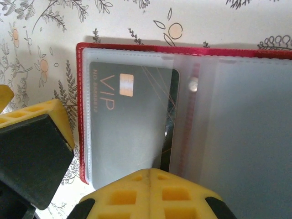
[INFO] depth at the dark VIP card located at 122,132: 10.6 centimeters
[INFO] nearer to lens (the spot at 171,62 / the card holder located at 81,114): the spot at 171,62
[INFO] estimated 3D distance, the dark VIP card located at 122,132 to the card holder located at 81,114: 4.1 centimeters
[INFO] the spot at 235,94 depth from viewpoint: 7.2 centimeters
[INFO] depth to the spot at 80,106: 12.7 centimeters
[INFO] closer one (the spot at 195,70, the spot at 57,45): the spot at 195,70
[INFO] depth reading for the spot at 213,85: 7.6 centimeters
